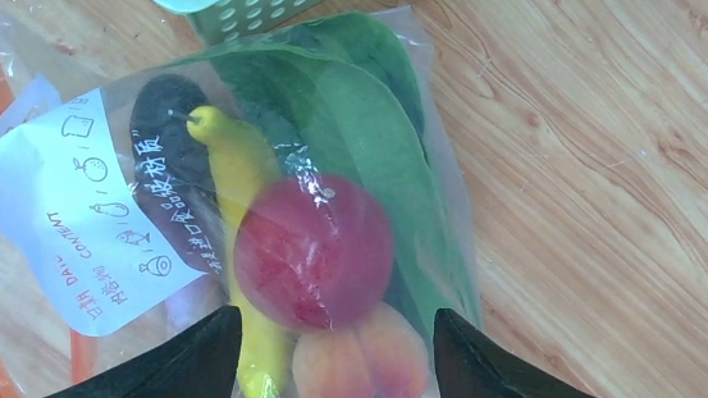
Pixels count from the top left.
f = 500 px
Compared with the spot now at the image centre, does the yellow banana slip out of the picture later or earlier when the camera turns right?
earlier

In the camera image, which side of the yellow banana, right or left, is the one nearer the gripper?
right

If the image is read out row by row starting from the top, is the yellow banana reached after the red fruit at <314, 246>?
no

